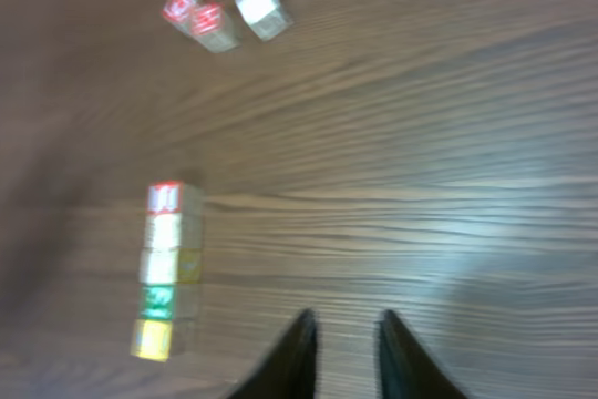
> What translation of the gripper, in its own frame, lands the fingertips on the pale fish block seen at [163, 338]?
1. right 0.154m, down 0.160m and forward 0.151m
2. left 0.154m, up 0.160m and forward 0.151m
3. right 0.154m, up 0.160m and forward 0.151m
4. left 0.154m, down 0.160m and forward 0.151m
4
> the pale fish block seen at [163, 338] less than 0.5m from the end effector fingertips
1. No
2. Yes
2
